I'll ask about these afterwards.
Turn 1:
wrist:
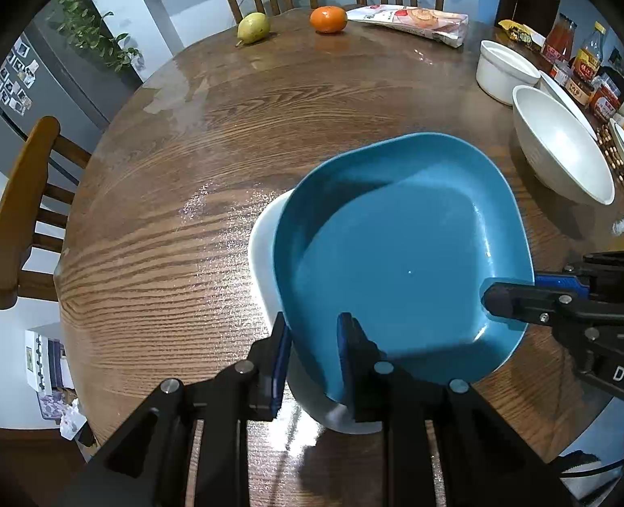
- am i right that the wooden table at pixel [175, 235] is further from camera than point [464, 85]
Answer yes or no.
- no
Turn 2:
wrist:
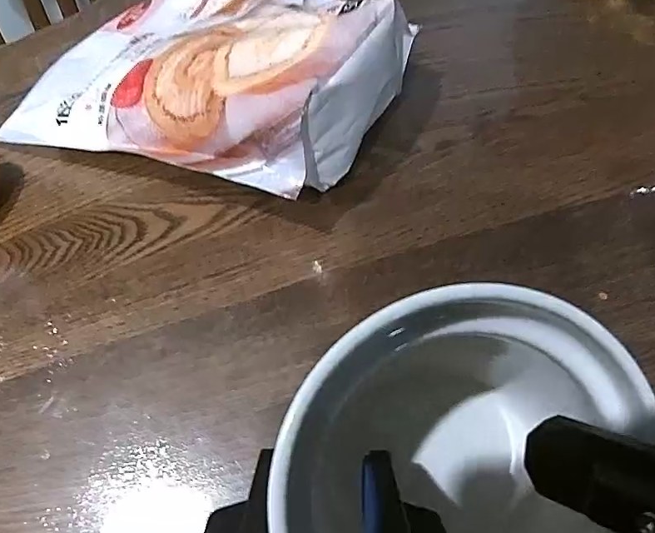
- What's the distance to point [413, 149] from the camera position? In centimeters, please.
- about 24.5 centimetres
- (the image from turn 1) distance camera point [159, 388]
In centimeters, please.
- about 6.1 centimetres
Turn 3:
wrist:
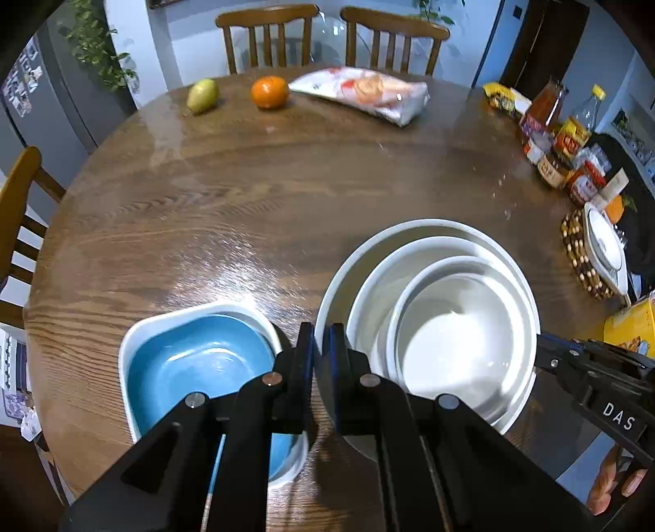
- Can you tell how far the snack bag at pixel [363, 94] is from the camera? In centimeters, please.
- about 30.8 centimetres
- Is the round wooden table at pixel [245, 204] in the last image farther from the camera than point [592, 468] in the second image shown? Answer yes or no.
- yes
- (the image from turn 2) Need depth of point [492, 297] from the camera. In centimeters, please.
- about 9.8 centimetres
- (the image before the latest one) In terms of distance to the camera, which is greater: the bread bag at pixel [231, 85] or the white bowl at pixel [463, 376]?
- the bread bag
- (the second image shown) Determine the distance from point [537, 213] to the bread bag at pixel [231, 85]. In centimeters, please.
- about 14.5 centimetres
